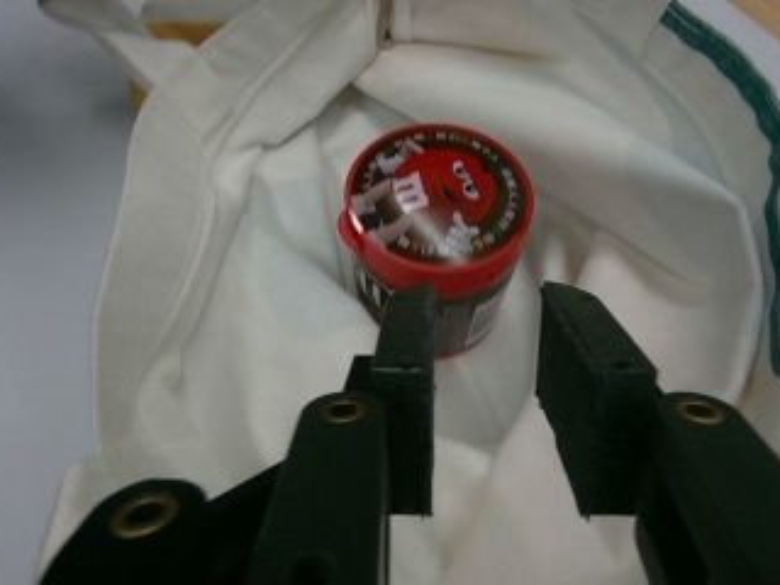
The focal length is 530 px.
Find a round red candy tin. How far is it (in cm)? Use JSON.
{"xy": [437, 213], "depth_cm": 17.1}
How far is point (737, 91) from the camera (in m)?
0.188
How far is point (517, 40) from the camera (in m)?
0.259
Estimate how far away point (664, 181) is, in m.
0.188
